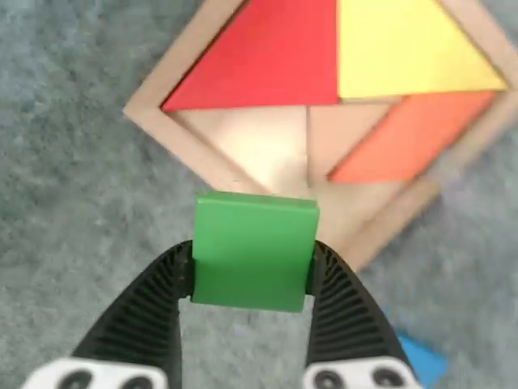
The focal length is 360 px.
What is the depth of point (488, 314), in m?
0.191
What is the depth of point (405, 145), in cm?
15.5
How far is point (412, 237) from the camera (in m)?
0.175
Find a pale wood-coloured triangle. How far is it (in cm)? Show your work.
Location: (337, 127)
Edges: (311, 107), (354, 145)
Apparent size = sqrt((354 - 311)**2 + (145 - 107)**2) = 57 px
Physical size ~ 2.5 cm
Distance = focal length * physical size / apparent size = 360 * 2.5 / 57 = 15.8 cm
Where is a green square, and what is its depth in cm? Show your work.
Location: (254, 241)
Edges: (194, 246), (311, 257)
Apparent size = sqrt((311 - 194)**2 + (257 - 246)**2) = 118 px
Physical size ~ 3.7 cm
Distance = focal length * physical size / apparent size = 360 * 3.7 / 118 = 11.3 cm
